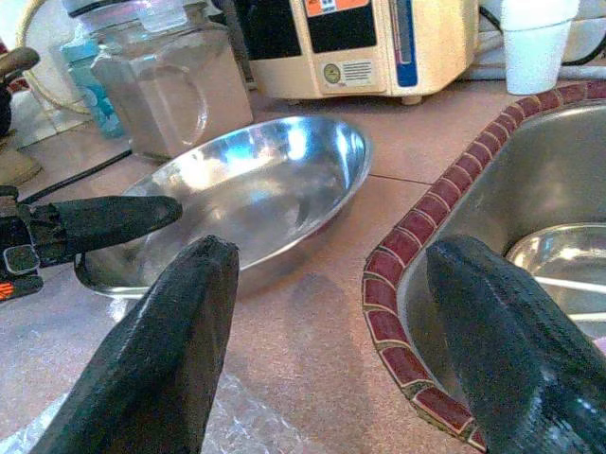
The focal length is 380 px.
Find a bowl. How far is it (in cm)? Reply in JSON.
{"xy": [256, 184], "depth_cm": 28.6}
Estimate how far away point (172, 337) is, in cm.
6.2
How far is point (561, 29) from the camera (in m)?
0.298
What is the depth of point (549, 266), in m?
0.341
